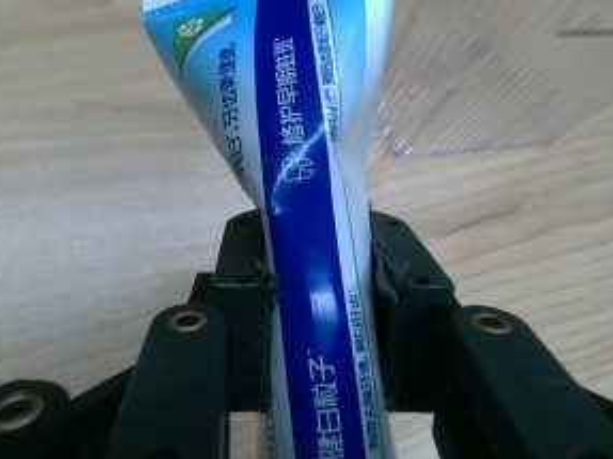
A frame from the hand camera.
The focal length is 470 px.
How far apart, point to point, are the tube at (310, 212) and the surface at (432, 62)?
[a] 13.0 centimeters [b] 38.0 centimeters [c] 22.2 centimeters
a
How far apart, point to point, are the surface at (376, 374) and the surface at (505, 154)?
[a] 20.1 centimeters [b] 10.5 centimeters
a
How far apart, point to point, are the surface at (101, 184) and the surface at (223, 342)?
[a] 14.1 centimeters [b] 66.9 centimeters [c] 30.7 centimeters
a
How far apart, point to point, are the surface at (609, 206) and the surface at (300, 235)?
[a] 41.9 centimeters [b] 23.4 centimeters [c] 13.1 centimeters [d] 7.3 centimeters
b
